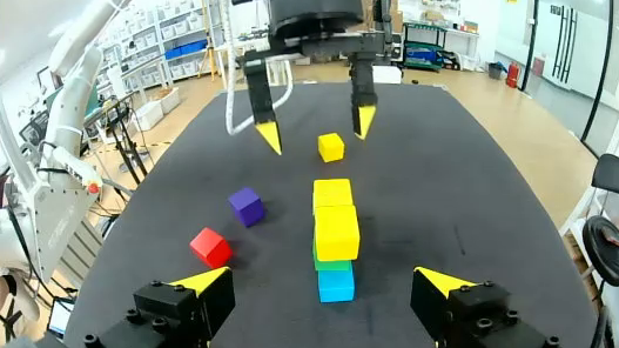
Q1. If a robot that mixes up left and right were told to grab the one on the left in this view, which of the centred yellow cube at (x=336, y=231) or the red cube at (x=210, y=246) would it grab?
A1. the centred yellow cube

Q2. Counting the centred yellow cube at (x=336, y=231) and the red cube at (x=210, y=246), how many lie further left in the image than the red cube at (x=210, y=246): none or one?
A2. none

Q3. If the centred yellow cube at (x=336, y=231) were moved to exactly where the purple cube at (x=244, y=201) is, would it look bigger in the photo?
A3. no

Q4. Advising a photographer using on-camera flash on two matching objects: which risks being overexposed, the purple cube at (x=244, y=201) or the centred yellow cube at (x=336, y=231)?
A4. the centred yellow cube

